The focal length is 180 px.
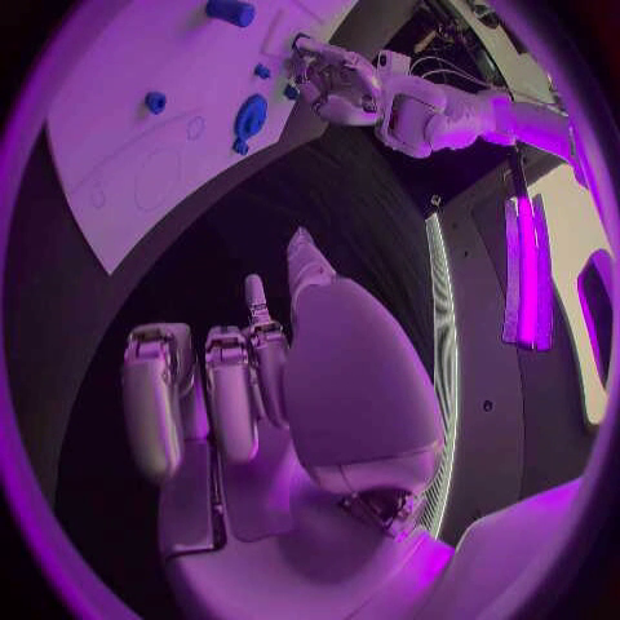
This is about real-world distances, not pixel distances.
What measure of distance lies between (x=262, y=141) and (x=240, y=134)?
4.12 inches

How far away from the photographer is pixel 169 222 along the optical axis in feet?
0.672

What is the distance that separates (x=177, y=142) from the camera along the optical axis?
0.120 m

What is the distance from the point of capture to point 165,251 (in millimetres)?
219

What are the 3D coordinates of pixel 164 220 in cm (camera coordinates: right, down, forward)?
(-20.5, -10.5, 19.1)

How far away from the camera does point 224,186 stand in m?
0.294

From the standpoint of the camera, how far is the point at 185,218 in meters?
0.237

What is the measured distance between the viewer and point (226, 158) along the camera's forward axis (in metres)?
0.222

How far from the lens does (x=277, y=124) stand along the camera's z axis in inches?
10.71

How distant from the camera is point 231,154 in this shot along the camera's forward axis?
8.88 inches

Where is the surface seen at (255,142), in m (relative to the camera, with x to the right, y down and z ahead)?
(-0.094, -0.251, 0.260)

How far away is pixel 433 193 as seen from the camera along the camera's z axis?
6.322ft

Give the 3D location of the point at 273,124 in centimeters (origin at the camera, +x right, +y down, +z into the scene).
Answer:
(-6.3, -29.1, 26.3)
